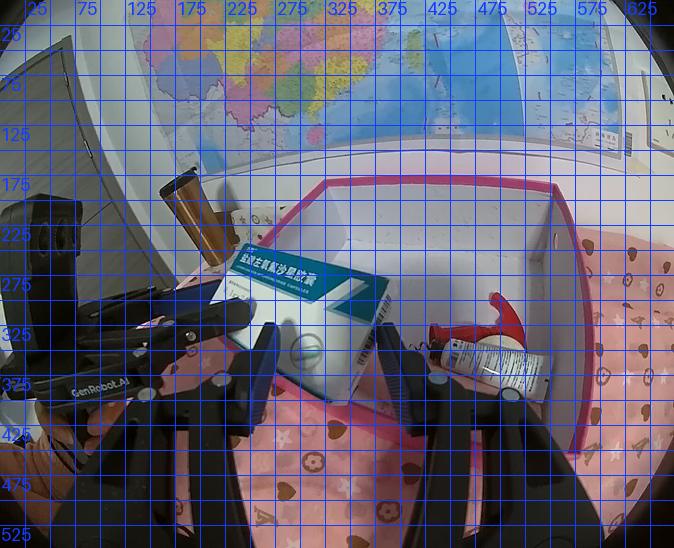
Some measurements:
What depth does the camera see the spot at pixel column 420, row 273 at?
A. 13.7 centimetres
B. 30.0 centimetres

B

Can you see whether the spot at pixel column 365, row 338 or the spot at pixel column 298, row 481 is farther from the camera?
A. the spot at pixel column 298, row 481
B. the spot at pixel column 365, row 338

A

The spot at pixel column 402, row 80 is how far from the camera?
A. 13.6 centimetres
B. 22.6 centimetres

B

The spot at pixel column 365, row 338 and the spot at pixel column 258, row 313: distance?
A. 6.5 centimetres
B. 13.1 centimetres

A

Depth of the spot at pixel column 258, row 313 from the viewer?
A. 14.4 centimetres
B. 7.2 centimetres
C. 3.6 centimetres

A

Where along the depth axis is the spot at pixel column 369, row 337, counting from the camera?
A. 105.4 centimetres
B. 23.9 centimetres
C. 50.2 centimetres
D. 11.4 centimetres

D

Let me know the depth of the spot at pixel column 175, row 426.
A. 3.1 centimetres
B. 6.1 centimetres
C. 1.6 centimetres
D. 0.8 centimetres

B

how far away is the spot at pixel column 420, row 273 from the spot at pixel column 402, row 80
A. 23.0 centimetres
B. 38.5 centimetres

A

